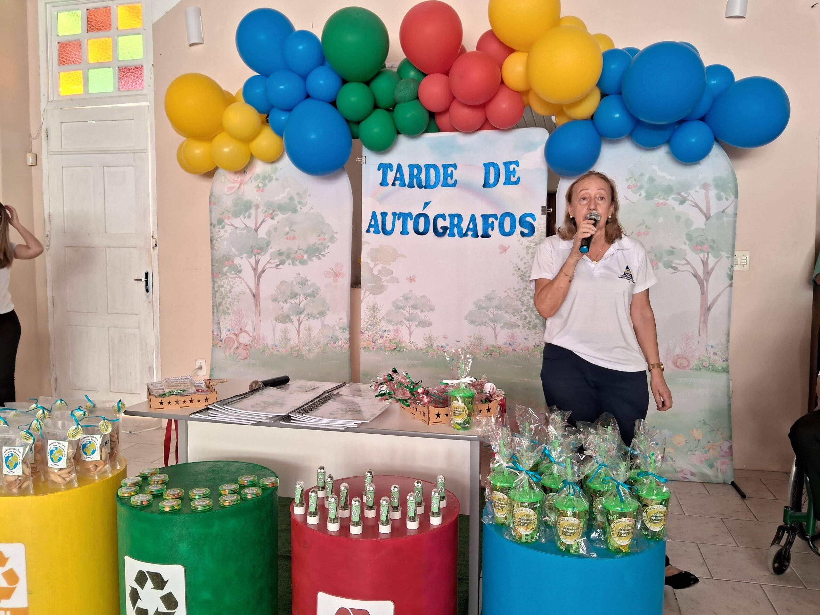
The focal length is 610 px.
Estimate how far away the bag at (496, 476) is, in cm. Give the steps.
Edges: (496, 416), (506, 524)
Actual size ~ 26.3 cm
Size in the image = sqrt((506 - 496)**2 + (524 - 416)**2) = 108 px
Depth = focal length * actual size / size in the image = 610 * 26.3 / 108 = 148.5 cm
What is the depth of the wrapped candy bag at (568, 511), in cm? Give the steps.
Edges: (561, 468), (588, 553)
Actual size ~ 19.6 cm
Size in the image = sqrt((588 - 561)**2 + (553 - 468)**2) = 89 px
Depth = focal length * actual size / size in the image = 610 * 19.6 / 89 = 134.3 cm
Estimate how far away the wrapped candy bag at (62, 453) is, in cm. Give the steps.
Edges: (60, 419), (61, 489)
Actual size ~ 19.5 cm
Size in the image = sqrt((61 - 60)**2 + (489 - 419)**2) = 70 px
Depth = focal length * actual size / size in the image = 610 * 19.5 / 70 = 169.9 cm
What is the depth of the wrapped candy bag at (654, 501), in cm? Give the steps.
Edges: (652, 452), (662, 538)
Actual size ~ 19.9 cm
Size in the image = sqrt((662 - 652)**2 + (538 - 452)**2) = 87 px
Depth = focal length * actual size / size in the image = 610 * 19.9 / 87 = 139.5 cm
